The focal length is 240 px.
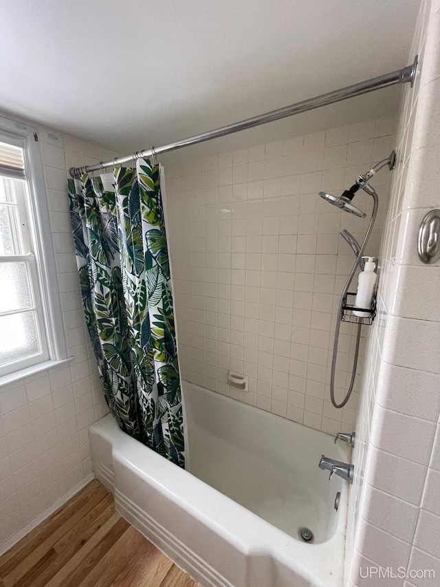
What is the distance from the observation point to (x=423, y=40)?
527 millimetres

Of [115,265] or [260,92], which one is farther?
[115,265]

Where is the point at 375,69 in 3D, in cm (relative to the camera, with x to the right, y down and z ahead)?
(58, -84, 91)

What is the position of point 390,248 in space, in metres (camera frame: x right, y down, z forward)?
(0.49, -0.13, 0.70)

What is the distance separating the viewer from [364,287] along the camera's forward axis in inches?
36.7

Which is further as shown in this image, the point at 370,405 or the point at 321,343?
the point at 321,343

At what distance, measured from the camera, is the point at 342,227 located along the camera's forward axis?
138 centimetres

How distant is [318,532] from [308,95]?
224 centimetres

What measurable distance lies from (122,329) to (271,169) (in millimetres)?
1374

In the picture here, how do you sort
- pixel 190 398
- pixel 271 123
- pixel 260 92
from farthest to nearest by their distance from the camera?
pixel 190 398 → pixel 271 123 → pixel 260 92

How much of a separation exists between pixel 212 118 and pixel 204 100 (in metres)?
0.15

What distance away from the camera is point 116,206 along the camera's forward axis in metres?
1.31

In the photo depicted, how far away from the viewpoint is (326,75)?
0.94 metres

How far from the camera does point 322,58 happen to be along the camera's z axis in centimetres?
85

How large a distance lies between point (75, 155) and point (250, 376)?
1.86 m

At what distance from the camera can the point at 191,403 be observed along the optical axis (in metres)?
2.15

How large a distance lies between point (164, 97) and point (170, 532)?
6.72 ft

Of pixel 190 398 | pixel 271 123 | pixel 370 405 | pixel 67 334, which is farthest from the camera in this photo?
pixel 190 398

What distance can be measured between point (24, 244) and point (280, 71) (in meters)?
1.47

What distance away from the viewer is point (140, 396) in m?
1.45

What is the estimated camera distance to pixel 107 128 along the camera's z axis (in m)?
1.34

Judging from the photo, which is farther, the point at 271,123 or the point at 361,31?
the point at 271,123

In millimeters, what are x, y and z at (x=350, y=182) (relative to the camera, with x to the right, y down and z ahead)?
(715, -604, 1333)
